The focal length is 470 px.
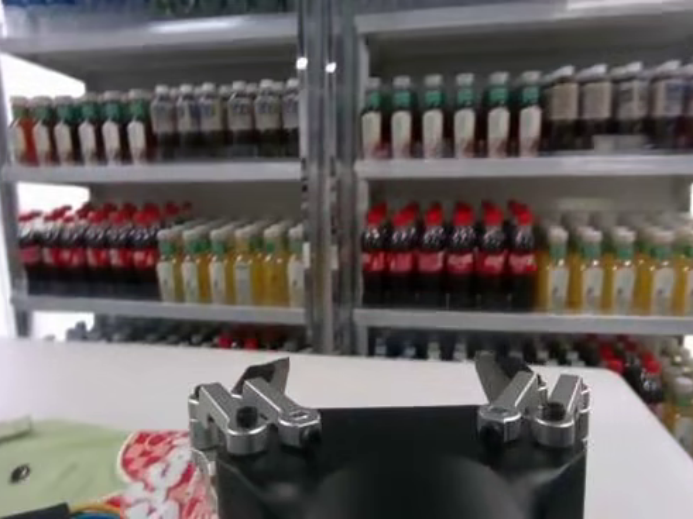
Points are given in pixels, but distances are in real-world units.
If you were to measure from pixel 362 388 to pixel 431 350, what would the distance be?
26.22 inches

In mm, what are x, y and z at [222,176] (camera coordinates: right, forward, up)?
(-304, 1173, 202)

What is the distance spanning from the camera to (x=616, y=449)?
0.438 m

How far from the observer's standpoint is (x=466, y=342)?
1251 millimetres

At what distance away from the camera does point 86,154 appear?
1.295 meters

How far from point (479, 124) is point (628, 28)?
0.432 meters

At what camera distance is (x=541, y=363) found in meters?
1.131

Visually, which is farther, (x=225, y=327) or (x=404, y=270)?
(x=225, y=327)

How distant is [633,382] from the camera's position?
3.357ft

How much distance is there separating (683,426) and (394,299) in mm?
701

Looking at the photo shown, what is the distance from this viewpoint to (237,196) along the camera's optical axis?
149.9cm

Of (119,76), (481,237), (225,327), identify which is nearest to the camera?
(481,237)

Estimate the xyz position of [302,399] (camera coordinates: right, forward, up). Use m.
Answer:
(-0.051, 0.558, -0.167)

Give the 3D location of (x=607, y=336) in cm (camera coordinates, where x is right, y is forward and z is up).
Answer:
(67.8, 117.1, -20.0)

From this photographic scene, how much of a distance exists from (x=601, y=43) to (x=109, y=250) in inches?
55.54

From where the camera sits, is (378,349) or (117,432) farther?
(378,349)

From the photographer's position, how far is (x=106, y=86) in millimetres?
1620

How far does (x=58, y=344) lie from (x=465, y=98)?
94.4cm

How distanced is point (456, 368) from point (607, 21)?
918mm

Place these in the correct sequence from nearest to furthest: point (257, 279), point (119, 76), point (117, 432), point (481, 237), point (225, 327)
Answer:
1. point (117, 432)
2. point (481, 237)
3. point (257, 279)
4. point (225, 327)
5. point (119, 76)

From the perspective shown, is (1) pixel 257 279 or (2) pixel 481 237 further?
(1) pixel 257 279

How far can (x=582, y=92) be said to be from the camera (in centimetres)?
101.2

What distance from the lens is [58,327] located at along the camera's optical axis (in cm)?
216.5
